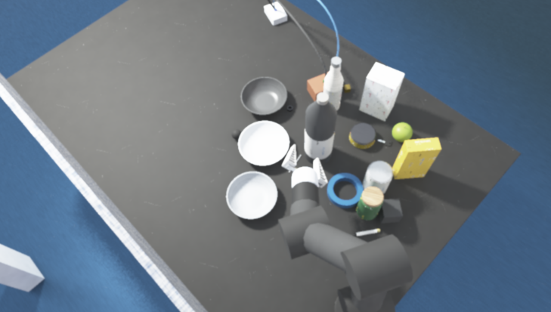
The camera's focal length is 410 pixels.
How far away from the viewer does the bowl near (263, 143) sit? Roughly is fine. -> 1.4 meters.
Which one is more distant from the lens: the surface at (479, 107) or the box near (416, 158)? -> The surface at (479, 107).
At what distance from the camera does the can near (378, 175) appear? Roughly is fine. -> 1.2 meters.
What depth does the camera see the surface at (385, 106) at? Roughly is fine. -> 1.3 meters.
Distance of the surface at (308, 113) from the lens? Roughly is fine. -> 1.1 meters.
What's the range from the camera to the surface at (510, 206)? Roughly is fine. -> 1.9 meters.
